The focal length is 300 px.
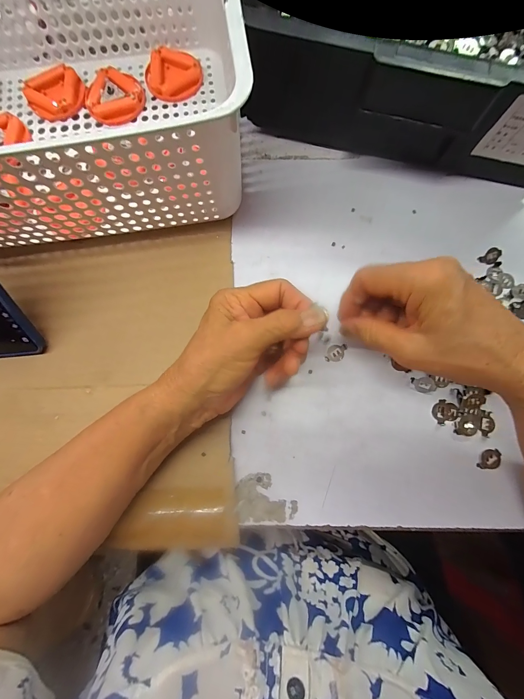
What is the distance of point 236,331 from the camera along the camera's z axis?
0.197 metres

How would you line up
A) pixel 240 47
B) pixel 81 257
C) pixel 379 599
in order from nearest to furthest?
pixel 240 47 < pixel 379 599 < pixel 81 257

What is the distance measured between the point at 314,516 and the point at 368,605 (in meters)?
0.084

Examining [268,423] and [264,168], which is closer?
[268,423]

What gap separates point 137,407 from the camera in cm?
20.5

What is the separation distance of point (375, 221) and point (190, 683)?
1.304 ft

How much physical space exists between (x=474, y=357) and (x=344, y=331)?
96 millimetres

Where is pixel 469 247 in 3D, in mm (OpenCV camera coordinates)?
(212, -105, 302)

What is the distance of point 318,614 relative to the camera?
0.756 ft

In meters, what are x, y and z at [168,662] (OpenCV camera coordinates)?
(-0.061, 0.202, 0.192)

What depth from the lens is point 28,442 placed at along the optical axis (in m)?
0.271

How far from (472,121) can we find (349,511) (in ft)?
1.114

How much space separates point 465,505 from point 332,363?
16.7 centimetres

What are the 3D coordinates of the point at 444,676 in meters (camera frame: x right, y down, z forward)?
(0.126, 0.225, 0.203)

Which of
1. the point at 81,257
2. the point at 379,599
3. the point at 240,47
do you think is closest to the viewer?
the point at 240,47

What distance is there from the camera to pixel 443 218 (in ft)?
1.009

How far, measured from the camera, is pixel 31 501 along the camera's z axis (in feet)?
0.673

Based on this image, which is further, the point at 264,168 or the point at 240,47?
the point at 264,168

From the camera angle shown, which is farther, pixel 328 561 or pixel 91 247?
pixel 91 247

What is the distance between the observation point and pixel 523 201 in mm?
316

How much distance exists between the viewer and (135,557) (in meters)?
0.363

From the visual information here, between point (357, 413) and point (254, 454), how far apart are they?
0.332ft

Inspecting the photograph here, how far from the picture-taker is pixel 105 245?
30.6 centimetres
